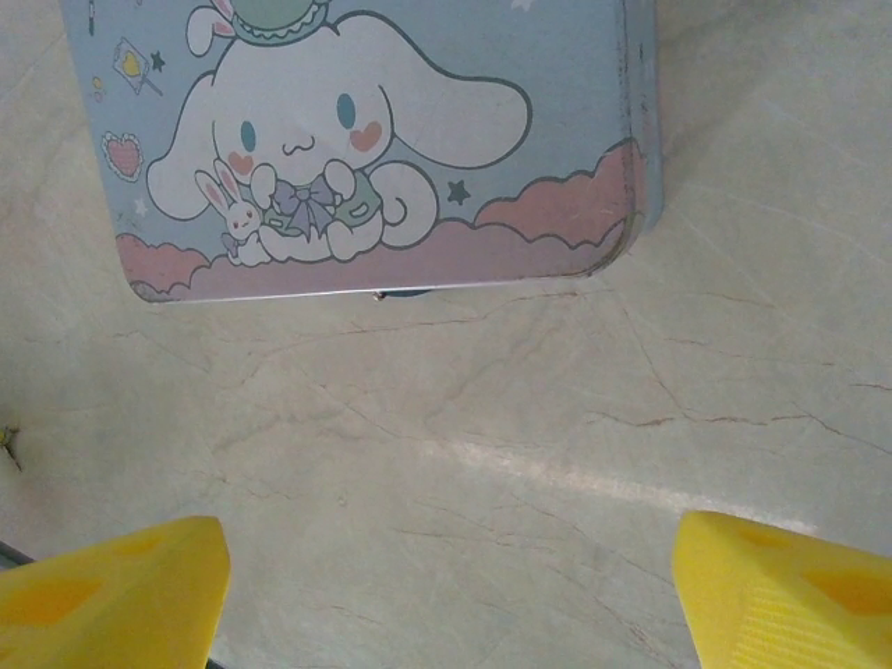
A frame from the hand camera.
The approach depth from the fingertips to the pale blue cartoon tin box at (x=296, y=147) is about 0.086 meters.
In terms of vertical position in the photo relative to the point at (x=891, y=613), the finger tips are further up.
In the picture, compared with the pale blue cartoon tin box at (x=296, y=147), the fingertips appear lower.
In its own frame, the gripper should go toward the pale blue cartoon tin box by 0.041 meters to the left and 0.053 meters up.
